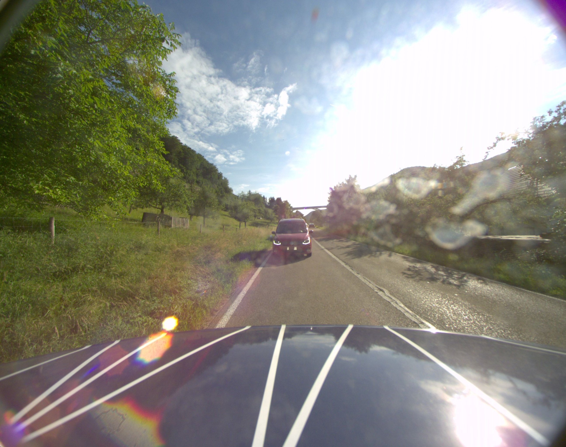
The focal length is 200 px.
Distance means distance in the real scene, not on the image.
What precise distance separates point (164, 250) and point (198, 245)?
1724mm

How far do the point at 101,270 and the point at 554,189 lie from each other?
40.3 ft

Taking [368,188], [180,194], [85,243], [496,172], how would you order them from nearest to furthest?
[85,243] → [496,172] → [180,194] → [368,188]

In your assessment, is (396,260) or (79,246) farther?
(396,260)

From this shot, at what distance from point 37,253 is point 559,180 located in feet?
44.8

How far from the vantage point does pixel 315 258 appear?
29.9ft

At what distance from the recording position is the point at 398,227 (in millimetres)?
15308

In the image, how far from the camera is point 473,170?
15581 millimetres

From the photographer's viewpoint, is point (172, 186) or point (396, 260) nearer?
point (396, 260)

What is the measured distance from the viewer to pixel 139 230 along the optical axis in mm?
10872

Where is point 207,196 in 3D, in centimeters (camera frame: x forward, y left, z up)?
(2344, 904, 348)

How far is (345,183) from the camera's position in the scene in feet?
106

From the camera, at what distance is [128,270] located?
18.0 ft

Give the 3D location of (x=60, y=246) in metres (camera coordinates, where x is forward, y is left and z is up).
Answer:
(5.30, 5.97, -0.54)

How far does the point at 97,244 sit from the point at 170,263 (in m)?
2.05

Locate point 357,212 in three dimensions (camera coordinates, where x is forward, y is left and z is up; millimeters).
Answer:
(22440, -8324, 1446)

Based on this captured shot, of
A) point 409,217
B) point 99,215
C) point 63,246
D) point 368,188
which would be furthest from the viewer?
point 368,188

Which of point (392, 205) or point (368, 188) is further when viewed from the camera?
point (368, 188)

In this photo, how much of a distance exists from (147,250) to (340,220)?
2245 centimetres

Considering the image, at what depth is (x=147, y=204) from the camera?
42.9 ft

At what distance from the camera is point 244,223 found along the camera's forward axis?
5072 cm

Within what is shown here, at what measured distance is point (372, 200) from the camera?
2524cm

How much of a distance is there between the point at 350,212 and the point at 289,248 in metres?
20.9
